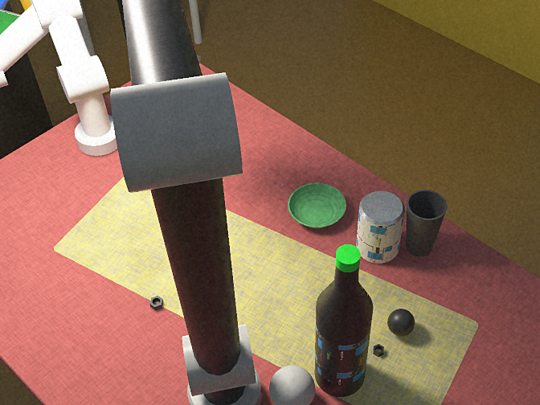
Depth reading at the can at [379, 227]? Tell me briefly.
About 117.8 cm.

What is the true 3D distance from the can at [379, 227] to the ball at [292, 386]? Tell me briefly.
Estimated: 29.5 cm.

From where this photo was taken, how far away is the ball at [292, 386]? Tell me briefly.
About 104.3 cm from the camera.

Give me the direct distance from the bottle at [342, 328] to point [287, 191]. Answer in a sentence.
I'd say 45.7 cm.

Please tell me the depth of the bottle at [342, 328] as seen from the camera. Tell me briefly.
Looks like 95.7 cm.

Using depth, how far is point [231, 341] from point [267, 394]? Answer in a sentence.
That's roughly 23.4 cm.

